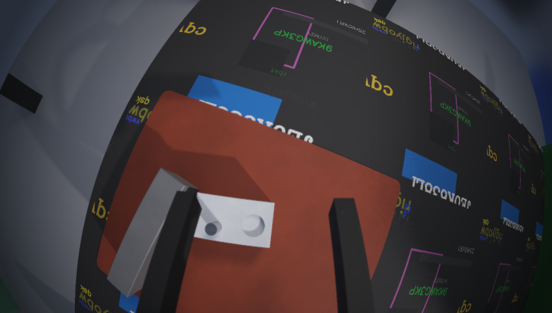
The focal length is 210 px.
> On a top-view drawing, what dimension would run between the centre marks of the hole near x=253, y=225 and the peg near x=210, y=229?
3.1 cm
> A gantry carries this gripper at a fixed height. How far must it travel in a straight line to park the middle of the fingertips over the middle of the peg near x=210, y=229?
4.3 cm
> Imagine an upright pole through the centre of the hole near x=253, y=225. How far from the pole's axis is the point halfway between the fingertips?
1.9 cm
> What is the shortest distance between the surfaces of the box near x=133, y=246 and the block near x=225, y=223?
0.9 cm
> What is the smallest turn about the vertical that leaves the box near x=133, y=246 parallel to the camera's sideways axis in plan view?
60 degrees
